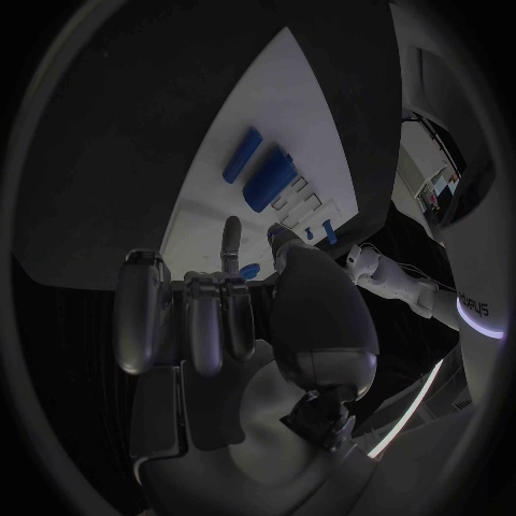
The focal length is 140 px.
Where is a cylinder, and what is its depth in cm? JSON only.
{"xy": [278, 171], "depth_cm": 13.2}
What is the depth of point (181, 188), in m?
0.146
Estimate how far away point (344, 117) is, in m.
0.119
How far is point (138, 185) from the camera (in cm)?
12.2
